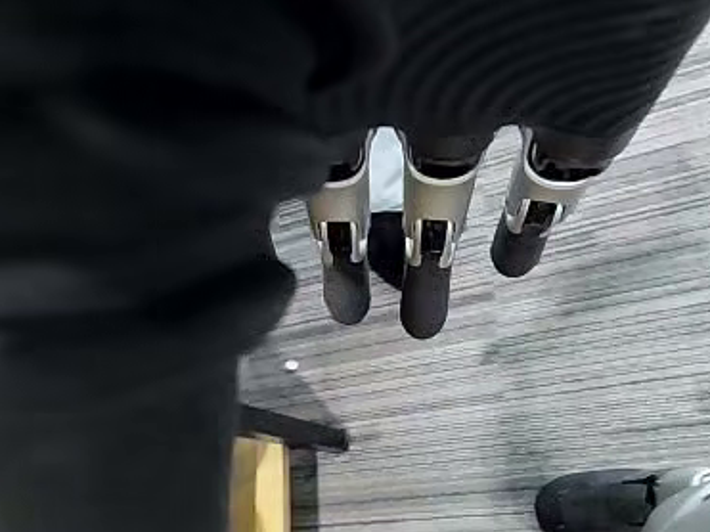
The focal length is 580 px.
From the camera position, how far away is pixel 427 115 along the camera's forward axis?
0.077 m

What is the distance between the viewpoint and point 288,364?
27.00 inches

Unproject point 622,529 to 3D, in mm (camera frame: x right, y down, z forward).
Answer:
(230, 225, 460)

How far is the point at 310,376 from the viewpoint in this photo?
26.25 inches

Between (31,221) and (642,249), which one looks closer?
(31,221)

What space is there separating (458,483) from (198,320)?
55.7 centimetres

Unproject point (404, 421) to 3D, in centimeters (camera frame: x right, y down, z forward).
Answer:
(5.3, 16.6, 59.8)

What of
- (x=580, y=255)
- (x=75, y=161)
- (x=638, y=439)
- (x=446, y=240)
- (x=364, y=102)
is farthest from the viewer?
(x=580, y=255)

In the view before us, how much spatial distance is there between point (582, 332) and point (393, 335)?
0.657ft

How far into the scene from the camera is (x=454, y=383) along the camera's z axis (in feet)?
1.928

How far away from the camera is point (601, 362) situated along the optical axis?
533mm

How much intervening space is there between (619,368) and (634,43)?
1.705ft

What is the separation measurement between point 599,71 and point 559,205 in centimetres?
7.2

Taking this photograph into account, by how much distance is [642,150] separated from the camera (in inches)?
23.03

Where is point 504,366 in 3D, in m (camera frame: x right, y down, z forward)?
(0.151, 0.102, 0.571)

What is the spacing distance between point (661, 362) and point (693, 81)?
0.940 ft

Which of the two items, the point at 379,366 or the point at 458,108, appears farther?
the point at 379,366

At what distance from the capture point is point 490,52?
2.62 inches

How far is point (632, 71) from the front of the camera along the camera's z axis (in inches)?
2.87

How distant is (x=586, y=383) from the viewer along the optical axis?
0.531 m

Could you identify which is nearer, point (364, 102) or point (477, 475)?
point (364, 102)

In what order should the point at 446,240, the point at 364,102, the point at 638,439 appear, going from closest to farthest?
the point at 364,102 → the point at 446,240 → the point at 638,439
